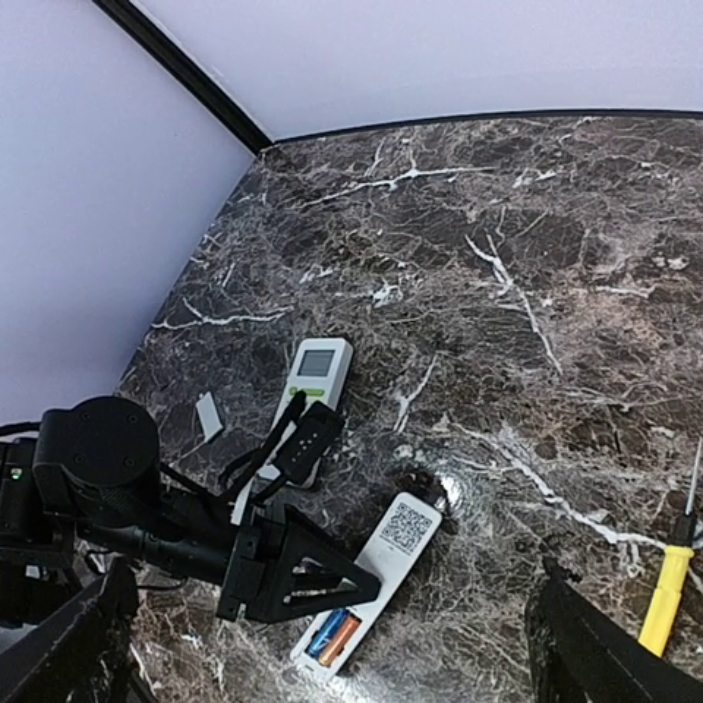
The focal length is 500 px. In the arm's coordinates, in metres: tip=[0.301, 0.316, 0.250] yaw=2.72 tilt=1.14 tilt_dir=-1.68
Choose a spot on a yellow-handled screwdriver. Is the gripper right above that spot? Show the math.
Yellow-handled screwdriver: at (662, 608)
Spot straight below the gripper: (549, 620)
Gap right in the picture ≈ 0.070 m
Gap up in the picture ≈ -0.008 m, ignoring height (the point only appears above the landing spot because of the viewpoint)
Picture right, in the arm's axes = (cos(yaw), sin(yaw)) = (cos(2.72), sin(2.72)) = (-0.912, 0.409)
Picture up, in the arm's axes = (-sin(yaw), cos(yaw)) = (-0.409, -0.912)
Move = gap right × picture right + gap up × picture up = 0.070 × (-0.912, 0.409) + (-0.008) × (-0.409, -0.912) = (-0.061, 0.036) m
New position = tip + move = (0.301, 0.316) + (-0.061, 0.036) = (0.240, 0.352) m
Length of the move = √((-0.061)² + 0.036²) = 0.071 m
Lined up (within 0.02 m)? 0.071 ≥ 0.02, so no
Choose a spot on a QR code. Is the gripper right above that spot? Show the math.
QR code: at (406, 527)
Spot straight below the gripper: (549, 620)
Gap right in the picture ≈ -0.085 m
Gap up in the picture ≈ 0.075 m
Picture right, in the arm's axes = (cos(yaw), sin(yaw)) = (cos(2.72), sin(2.72)) = (-0.912, 0.409)
Picture up, in the arm's axes = (-sin(yaw), cos(yaw)) = (-0.409, -0.912)
Move = gap right × picture right + gap up × picture up = -0.085 × (-0.912, 0.409) + 0.075 × (-0.409, -0.912) = (0.047, -0.103) m
New position = tip + move = (0.301, 0.316) + (0.047, -0.103) = (0.348, 0.213) m
Length of the move = √(0.047² + (-0.103)²) = 0.113 m
Lined up (within 0.02 m)? 0.113 ≥ 0.02, so no
